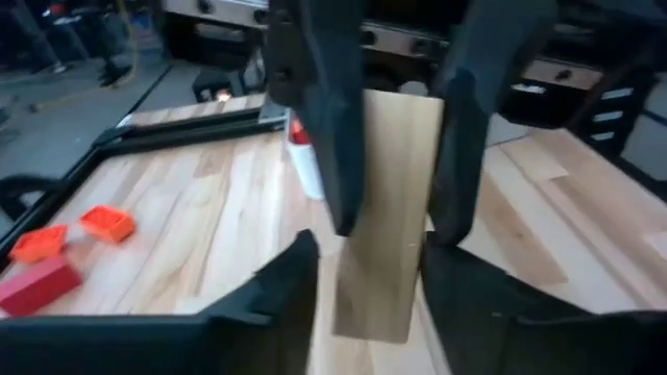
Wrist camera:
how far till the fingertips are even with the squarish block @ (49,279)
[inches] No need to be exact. The approach depth from the fingertips to the squarish block @ (49,279) is about 7 in.
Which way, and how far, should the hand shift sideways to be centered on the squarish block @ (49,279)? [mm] Relative to the jaws, the side-to-side position of the squarish block @ (49,279) is 296 mm left.
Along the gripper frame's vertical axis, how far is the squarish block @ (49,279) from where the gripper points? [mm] The TCP, moving up or down in the gripper's own frame to center on the squarish block @ (49,279), needs to go 141 mm down.
